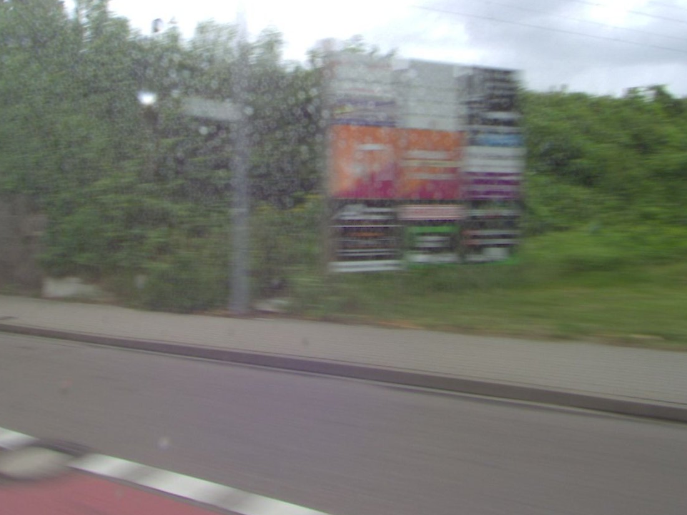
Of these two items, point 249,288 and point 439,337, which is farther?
point 249,288

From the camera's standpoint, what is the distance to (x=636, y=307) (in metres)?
9.59

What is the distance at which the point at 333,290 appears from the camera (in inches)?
381

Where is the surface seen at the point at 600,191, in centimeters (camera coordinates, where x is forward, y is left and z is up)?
(2032, -786, 200)

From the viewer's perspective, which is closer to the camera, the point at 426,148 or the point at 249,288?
the point at 249,288

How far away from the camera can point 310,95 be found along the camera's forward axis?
1725 cm

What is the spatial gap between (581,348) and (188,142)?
31.5 ft

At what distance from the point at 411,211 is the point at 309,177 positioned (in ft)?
14.1

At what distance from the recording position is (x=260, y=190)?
1428 centimetres

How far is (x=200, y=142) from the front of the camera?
14.1m

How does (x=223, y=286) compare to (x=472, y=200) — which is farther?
(x=472, y=200)

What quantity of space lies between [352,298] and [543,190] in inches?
447

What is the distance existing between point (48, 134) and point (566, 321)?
11283 millimetres

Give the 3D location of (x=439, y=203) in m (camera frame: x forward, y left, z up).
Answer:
(10.69, -1.59, 0.89)

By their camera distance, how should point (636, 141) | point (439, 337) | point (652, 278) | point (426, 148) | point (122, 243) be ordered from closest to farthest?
point (439, 337), point (426, 148), point (122, 243), point (652, 278), point (636, 141)

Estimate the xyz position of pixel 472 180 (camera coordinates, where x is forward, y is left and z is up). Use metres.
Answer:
(11.05, -2.20, 1.30)

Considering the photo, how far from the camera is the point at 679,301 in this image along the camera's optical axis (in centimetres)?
1018

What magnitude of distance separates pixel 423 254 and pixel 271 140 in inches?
278

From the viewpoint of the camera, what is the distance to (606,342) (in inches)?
303

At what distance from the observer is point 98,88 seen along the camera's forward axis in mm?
15382

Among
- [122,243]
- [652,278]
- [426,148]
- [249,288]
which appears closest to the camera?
[249,288]

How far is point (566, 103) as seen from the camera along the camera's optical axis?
25.6 metres

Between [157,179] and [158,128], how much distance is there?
255 cm
